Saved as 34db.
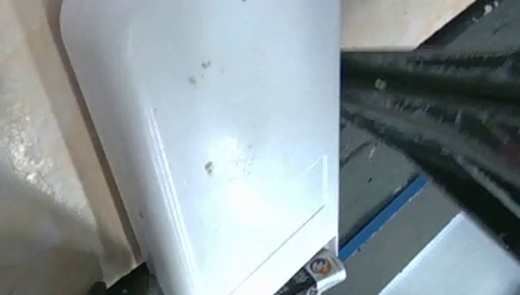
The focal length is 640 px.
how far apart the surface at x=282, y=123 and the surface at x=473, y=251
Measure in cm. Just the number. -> 29.1
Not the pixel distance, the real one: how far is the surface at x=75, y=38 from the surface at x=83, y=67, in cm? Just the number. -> 0.5
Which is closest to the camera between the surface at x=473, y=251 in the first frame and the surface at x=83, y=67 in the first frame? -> surface at x=83, y=67 in the first frame
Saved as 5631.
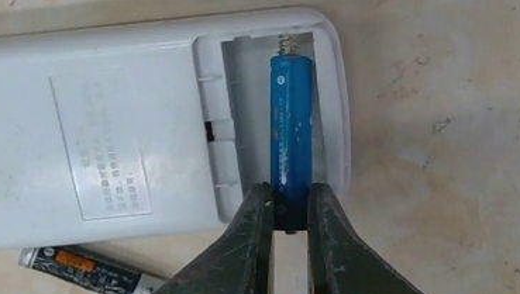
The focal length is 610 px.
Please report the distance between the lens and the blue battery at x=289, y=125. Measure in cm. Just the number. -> 14.4
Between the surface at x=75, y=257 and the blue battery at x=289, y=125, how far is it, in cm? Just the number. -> 7.6
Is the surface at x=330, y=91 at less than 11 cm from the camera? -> No.
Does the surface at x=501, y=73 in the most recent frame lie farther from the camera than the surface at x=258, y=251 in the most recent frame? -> Yes.
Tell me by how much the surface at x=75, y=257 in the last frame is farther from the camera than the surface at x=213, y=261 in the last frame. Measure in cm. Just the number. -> 7.8
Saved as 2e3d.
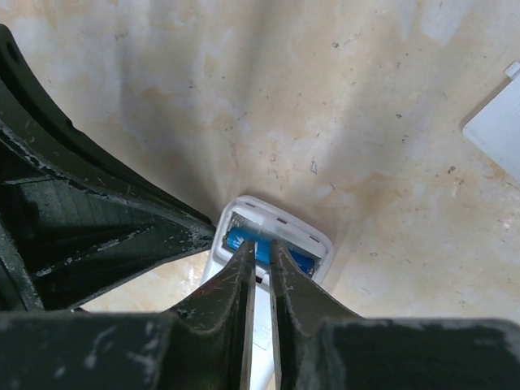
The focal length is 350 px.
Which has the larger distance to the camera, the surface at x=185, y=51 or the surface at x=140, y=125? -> surface at x=140, y=125
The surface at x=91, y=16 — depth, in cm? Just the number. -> 17.7
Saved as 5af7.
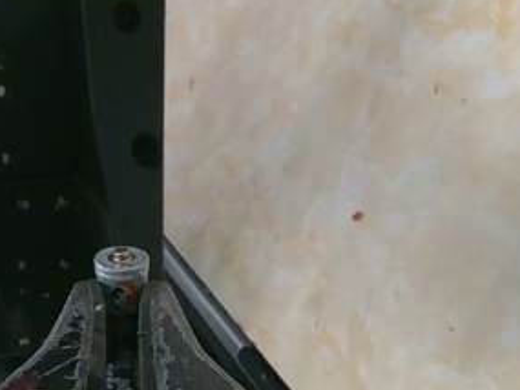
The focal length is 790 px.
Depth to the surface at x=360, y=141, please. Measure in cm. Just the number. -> 40.6
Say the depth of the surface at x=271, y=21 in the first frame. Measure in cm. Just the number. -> 11.6
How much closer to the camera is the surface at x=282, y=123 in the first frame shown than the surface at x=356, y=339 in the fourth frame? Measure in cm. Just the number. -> 24.2
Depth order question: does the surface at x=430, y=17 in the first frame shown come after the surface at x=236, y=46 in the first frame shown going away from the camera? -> Yes.
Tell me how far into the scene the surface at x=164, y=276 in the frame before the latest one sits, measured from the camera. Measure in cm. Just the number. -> 21.7
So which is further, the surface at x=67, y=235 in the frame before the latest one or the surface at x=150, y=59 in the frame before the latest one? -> surface at x=150, y=59 in the frame before the latest one
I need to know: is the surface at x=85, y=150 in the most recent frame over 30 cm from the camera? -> No.
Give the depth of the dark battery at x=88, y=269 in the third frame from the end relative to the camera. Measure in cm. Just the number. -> 17.6
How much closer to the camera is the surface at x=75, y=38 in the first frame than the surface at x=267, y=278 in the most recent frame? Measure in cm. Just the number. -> 34.3
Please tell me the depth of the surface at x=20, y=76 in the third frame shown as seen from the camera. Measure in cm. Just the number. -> 12.2
